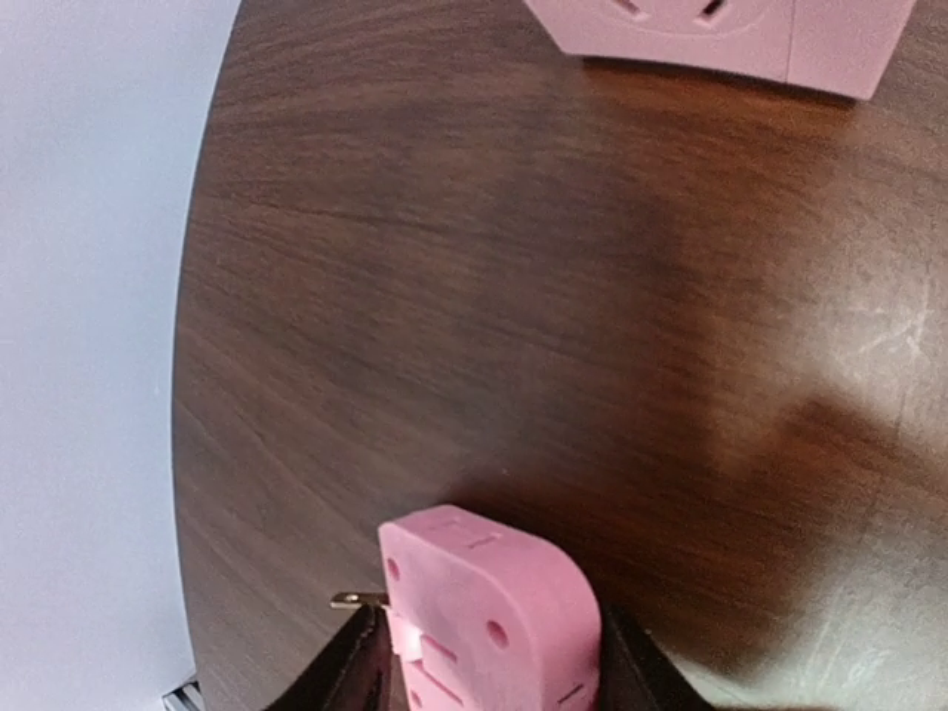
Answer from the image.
Question: To move the pink cube socket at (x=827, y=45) toward the frame edge it is already nearest, should the wrist yaw right or left?
A. right
B. left
Answer: B

Question: To move the pink plug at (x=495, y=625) onto the spot of the pink cube socket by the shortest path, which way does it go in the image, left or right?
A. left
B. right
Answer: B

